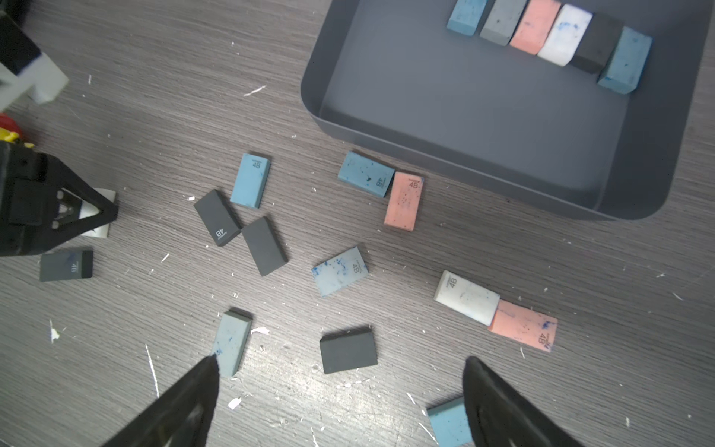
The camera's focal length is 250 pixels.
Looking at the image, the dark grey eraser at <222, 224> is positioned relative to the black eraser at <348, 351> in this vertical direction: up.
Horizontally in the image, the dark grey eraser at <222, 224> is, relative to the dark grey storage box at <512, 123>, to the left.
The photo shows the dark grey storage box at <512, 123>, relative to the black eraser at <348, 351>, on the right.
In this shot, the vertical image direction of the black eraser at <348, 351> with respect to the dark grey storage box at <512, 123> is down.
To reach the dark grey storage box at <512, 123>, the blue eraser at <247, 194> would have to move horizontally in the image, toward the right.
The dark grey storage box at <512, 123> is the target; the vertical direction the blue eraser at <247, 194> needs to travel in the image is up.
